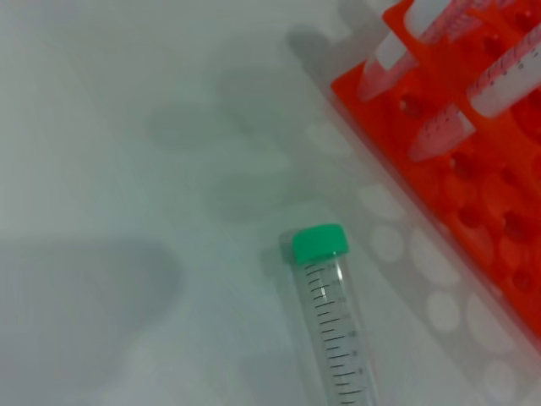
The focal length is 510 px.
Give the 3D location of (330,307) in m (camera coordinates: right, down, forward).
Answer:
(0.025, 0.040, 0.199)

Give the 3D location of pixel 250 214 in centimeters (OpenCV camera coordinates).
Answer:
(-0.6, 0.4, 20.3)

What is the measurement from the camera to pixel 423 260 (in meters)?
0.221

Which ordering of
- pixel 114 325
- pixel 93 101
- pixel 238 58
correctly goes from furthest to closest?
pixel 238 58 → pixel 93 101 → pixel 114 325

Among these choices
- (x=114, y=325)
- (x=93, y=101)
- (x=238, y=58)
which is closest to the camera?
(x=114, y=325)

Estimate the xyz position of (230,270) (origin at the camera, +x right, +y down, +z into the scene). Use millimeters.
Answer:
(-13, 24, 192)

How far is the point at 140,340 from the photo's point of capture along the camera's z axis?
17.3cm

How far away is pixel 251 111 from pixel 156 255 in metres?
0.076

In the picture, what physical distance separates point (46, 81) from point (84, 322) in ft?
0.301

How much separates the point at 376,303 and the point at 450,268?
0.041 meters

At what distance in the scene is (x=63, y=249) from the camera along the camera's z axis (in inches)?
6.91

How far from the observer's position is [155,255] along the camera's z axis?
18.5 cm

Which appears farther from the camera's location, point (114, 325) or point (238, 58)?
point (238, 58)

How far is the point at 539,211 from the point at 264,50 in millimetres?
143

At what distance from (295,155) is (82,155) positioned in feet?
0.280

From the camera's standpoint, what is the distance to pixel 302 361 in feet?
0.615

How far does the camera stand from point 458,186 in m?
0.229

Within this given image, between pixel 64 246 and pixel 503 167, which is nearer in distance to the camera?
pixel 64 246

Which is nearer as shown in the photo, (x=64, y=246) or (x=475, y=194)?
(x=64, y=246)

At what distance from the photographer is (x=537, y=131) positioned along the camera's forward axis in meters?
0.209

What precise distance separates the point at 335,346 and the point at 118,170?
10.4 cm

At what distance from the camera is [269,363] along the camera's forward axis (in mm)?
184

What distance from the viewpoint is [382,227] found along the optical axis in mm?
220
